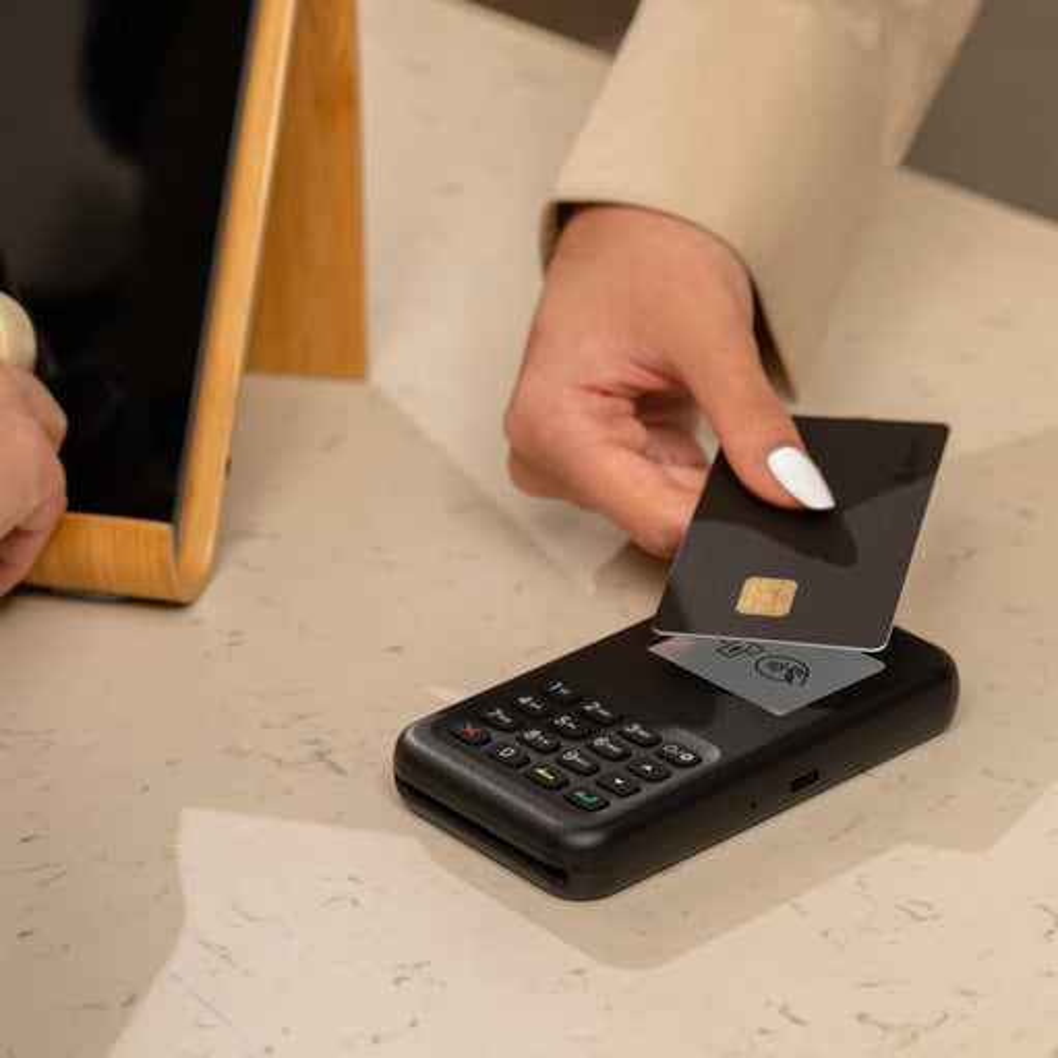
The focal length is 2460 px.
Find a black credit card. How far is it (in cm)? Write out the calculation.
Location: (808, 547)
Edge pixels: (665, 634), (947, 437)
Apparent size = √((947 − 665)² + (634 − 437)²) = 344 px
Physical size ≈ 8.6 cm
Distance from the camera = focal length × physical size ÷ apparent size = 2460 × 8.6 ÷ 344 = 61.5 cm
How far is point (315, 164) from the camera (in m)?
0.779
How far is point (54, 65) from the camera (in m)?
0.722
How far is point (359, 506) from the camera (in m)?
0.726
